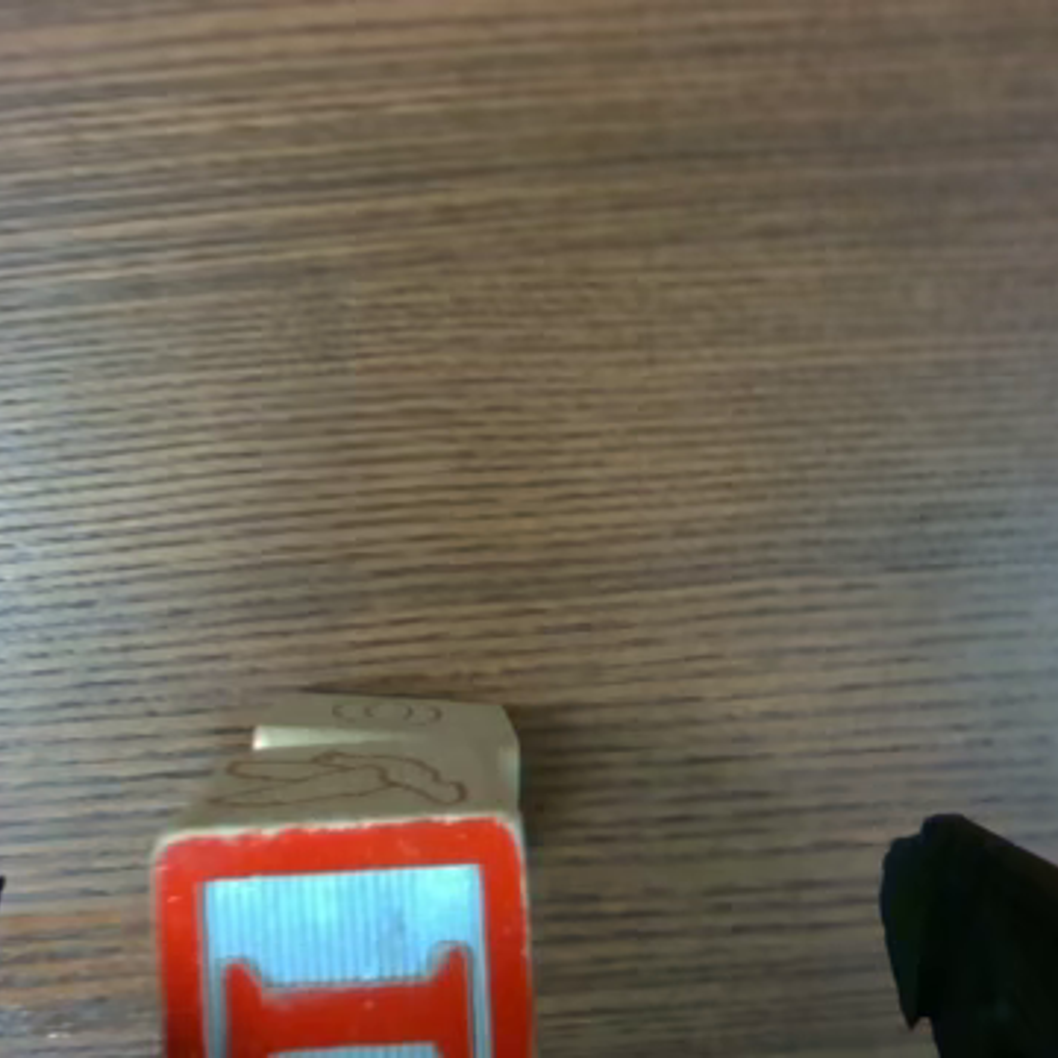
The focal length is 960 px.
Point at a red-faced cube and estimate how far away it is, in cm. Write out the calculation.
Position in the image: (342, 871)
Opposite edges: (157, 899), (524, 899)
Apparent size = 524 - 157 = 367 px
Actual size ≈ 2.9 cm
Depth = focal length × actual size / apparent size = 960 × 2.9 / 367 = 7.6 cm
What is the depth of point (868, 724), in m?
0.140
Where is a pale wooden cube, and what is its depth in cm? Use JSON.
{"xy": [310, 730], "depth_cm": 10.7}
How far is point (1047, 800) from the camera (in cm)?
14.0
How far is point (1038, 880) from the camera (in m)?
0.077
